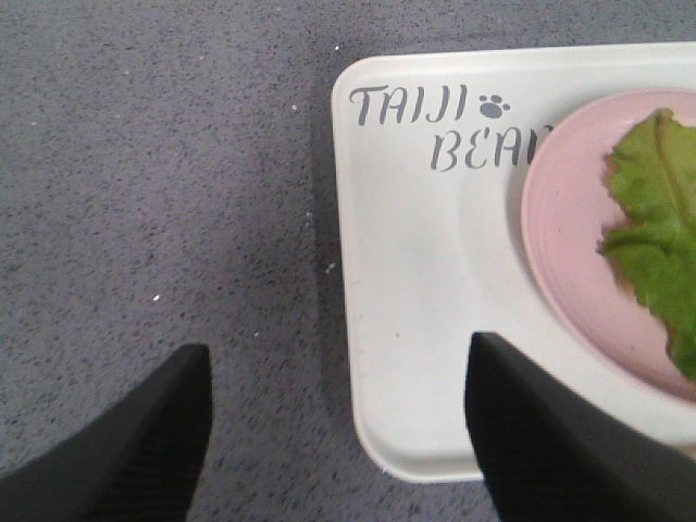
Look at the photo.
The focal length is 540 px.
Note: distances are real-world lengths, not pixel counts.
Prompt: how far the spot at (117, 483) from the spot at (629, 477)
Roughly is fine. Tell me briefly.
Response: Straight line: 6 cm.

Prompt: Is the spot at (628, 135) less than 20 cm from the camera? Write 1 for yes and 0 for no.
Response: 0

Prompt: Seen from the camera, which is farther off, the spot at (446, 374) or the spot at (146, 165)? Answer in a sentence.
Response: I'd go with the spot at (146, 165).

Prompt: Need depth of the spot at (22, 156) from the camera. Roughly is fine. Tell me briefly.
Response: 35 cm or so.

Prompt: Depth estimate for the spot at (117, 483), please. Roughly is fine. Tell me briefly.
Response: Maybe 7 cm.

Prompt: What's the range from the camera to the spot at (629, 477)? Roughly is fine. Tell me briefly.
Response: Estimated at 7 cm.

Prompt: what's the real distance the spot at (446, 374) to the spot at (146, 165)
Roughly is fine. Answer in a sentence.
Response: The distance is about 23 cm.

